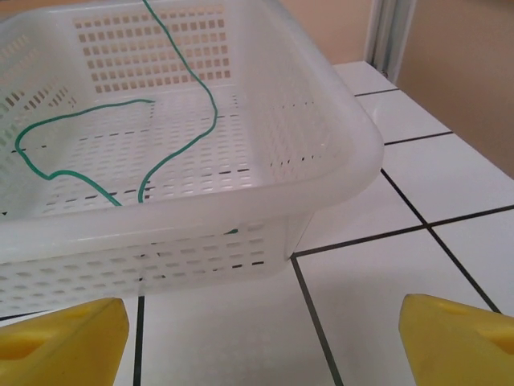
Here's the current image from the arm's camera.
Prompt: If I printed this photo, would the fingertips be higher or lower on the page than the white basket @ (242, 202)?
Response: lower

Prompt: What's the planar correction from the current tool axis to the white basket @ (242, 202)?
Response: 7 millimetres left and 24 millimetres up

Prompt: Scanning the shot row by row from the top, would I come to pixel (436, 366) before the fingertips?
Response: no

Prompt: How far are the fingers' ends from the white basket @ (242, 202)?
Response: 35 millimetres

